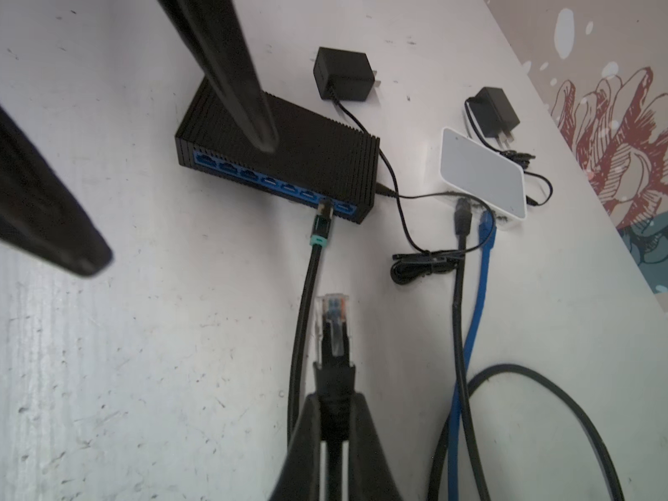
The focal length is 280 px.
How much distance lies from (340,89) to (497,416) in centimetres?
28.9

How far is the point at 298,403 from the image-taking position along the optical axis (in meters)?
0.171

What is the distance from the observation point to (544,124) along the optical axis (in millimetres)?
394

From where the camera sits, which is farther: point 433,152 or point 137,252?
point 433,152

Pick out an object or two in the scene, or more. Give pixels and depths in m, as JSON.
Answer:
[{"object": "plug", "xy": [332, 319], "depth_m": 0.092}, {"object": "switch", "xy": [326, 148], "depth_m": 0.215}]

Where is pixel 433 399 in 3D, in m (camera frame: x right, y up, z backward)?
(0.071, -0.099, -0.202)

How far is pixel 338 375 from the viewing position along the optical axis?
9.0cm

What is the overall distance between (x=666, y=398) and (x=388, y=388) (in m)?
0.316

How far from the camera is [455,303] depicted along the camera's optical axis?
0.757 feet

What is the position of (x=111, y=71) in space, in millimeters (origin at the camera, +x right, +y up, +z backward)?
(-164, 124, -206)

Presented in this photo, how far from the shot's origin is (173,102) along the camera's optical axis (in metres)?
0.214

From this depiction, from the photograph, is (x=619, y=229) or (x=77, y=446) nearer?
(x=77, y=446)

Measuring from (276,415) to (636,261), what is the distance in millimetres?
502

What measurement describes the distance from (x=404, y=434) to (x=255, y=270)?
14.2 centimetres

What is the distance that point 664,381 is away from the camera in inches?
11.49

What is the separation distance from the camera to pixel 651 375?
28.9 cm

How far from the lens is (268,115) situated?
0.226 feet

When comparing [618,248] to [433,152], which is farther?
[618,248]
